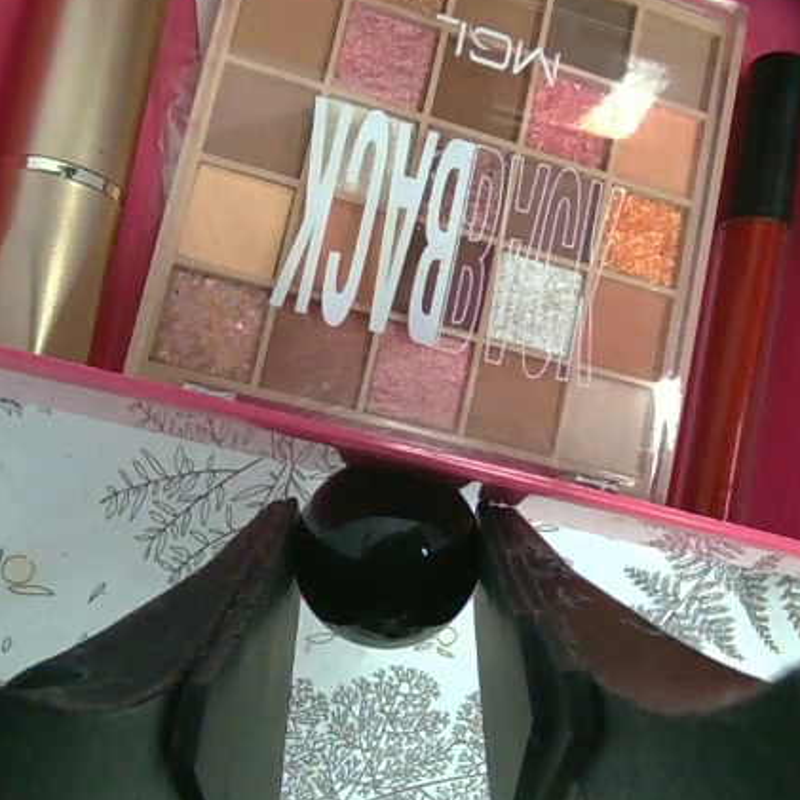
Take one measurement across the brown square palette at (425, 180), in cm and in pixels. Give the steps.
Real size ≈ 10.2 cm
Endpoints: (191, 125), (707, 247)
Apparent size = sqrt((707 - 191)^2 + (247 - 125)^2) = 530 px
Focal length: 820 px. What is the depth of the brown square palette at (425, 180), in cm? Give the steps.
Depth = focal length * real size / apparent size = 820 * 10.2 / 530 = 15.8 cm
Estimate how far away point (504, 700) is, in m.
0.12
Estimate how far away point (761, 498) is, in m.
0.16
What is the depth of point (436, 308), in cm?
15.1
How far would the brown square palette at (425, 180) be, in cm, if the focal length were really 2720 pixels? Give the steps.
Depth = focal length * real size / apparent size = 2720 * 10.2 / 530 = 52.3 cm
